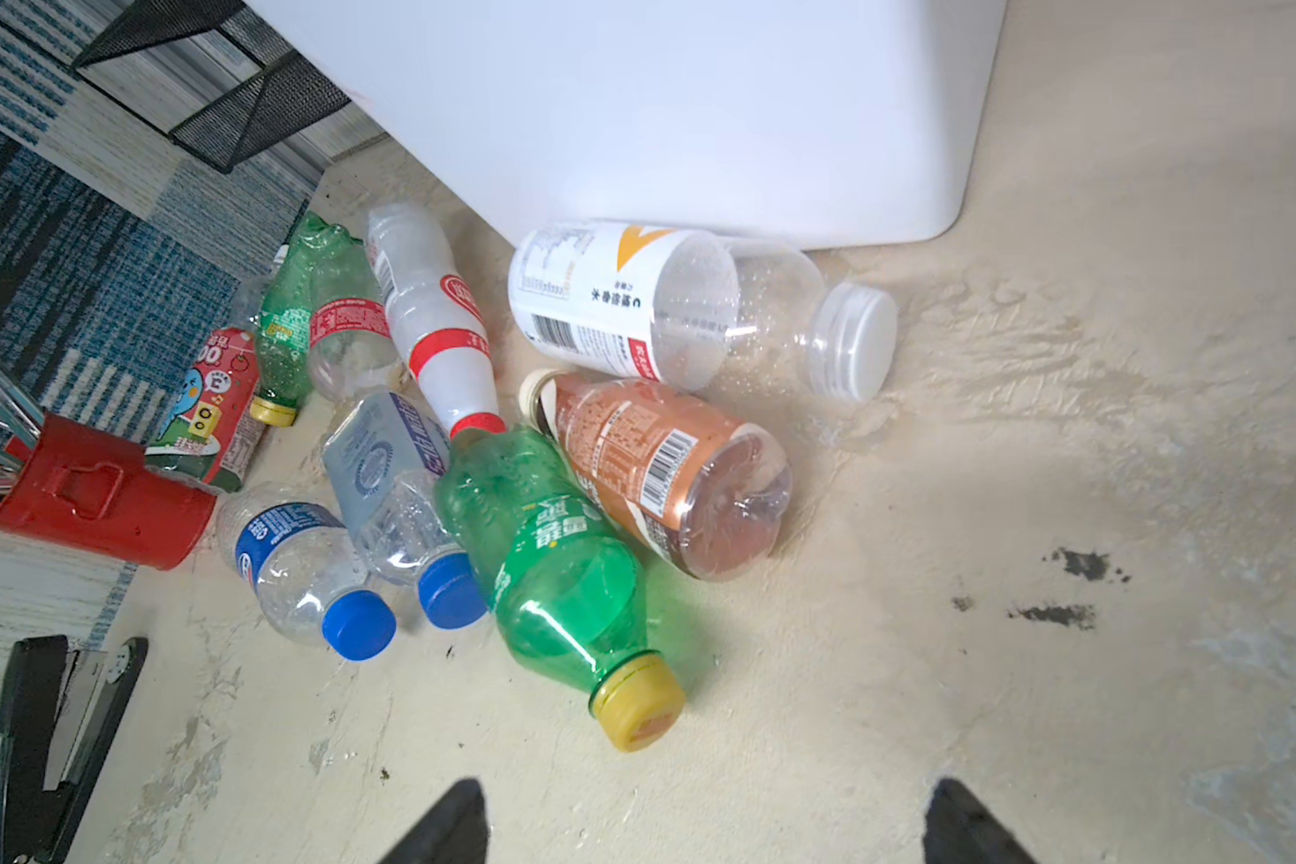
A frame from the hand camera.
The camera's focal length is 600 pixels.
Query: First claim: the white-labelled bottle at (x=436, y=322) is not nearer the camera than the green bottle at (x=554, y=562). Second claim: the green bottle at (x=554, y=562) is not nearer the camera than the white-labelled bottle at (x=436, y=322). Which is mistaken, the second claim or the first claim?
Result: The second claim
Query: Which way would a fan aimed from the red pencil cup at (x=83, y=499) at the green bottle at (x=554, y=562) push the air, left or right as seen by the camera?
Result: Right
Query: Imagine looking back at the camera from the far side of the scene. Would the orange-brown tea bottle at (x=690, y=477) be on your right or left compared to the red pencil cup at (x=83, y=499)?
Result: Left
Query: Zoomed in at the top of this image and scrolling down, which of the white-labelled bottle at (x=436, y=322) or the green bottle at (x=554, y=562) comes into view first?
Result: The white-labelled bottle
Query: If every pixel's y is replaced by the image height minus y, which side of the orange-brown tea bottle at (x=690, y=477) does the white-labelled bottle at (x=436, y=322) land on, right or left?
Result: Left
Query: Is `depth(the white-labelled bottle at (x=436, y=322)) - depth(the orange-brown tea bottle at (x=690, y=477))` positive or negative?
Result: Positive
